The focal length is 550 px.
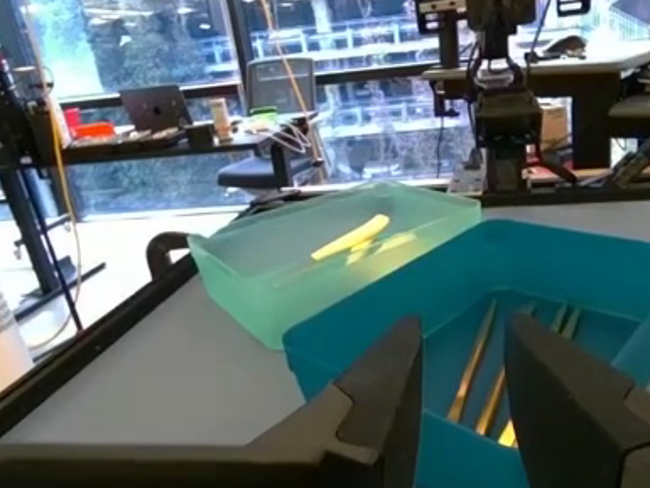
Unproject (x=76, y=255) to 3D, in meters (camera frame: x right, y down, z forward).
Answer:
(-1.417, 0.068, 3.424)

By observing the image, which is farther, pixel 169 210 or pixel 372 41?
pixel 169 210

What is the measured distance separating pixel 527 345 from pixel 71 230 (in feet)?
12.369

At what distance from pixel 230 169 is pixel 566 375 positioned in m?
3.105

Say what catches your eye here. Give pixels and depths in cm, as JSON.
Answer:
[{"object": "blue tray", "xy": [632, 289], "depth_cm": 39.9}]

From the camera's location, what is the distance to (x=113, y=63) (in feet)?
12.354

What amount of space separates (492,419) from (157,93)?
2.400 meters

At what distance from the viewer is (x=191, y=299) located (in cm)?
58.6

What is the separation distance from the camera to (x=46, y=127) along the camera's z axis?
2232 millimetres

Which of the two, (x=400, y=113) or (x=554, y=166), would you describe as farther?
(x=400, y=113)

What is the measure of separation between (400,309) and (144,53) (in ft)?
12.176

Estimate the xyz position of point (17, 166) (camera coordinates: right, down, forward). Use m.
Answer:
(-1.153, -0.297, 2.273)

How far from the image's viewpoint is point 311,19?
337.6cm

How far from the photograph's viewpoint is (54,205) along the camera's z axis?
3931mm

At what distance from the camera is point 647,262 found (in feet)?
1.259

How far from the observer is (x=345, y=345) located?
38.0cm

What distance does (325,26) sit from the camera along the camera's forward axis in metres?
3.374

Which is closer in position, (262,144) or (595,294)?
(595,294)
